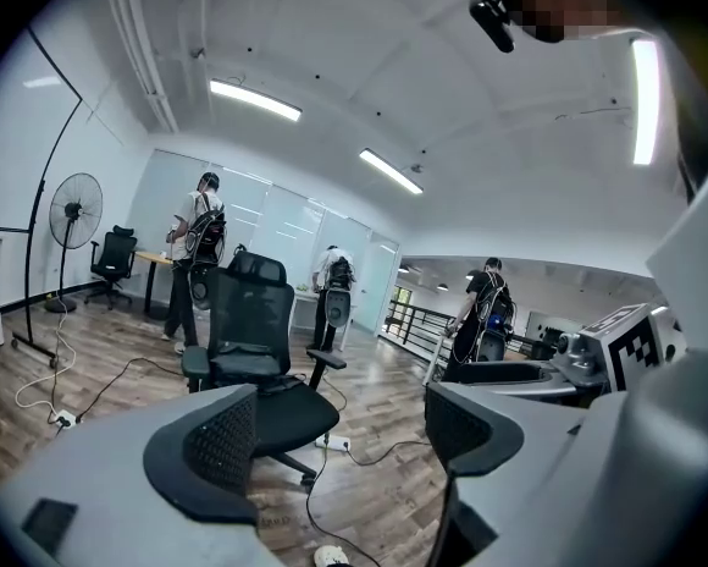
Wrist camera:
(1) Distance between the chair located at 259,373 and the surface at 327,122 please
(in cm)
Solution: About 381.4 cm apart.
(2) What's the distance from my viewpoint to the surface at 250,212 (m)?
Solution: Somewhere near 2.823 m.
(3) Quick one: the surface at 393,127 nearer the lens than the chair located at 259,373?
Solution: No
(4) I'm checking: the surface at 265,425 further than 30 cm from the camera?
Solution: Yes
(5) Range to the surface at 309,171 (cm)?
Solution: About 325.1 cm from the camera.
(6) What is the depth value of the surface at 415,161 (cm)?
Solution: Approximately 322.1 cm.
